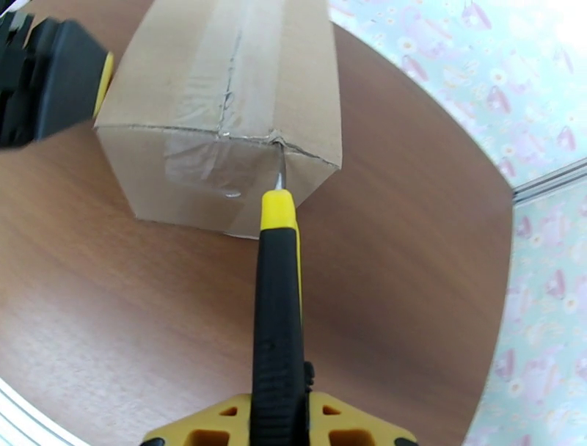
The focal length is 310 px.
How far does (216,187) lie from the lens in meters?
0.191

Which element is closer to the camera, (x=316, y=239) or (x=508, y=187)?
(x=316, y=239)

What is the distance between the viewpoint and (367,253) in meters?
0.350

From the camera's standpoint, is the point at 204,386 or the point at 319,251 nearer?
the point at 204,386

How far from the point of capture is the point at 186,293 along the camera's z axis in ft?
0.889

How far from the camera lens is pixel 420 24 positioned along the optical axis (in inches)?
15.54

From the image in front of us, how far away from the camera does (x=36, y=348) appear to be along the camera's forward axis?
0.670ft

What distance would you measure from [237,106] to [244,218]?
116mm

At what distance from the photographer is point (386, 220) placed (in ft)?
1.216

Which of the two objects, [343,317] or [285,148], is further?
[343,317]

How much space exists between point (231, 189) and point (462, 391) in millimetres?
443

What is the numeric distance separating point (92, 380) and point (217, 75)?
0.877ft

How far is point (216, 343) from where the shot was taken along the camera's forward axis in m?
0.271

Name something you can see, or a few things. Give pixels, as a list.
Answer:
- black-and-yellow utility knife (279, 294)

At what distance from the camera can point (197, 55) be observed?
0.138 meters

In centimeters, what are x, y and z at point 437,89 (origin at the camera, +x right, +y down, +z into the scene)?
(31.4, -31.5, 50.1)

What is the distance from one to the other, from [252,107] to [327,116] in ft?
0.134

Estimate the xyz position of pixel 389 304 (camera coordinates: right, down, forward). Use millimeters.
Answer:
(126, 71, 347)
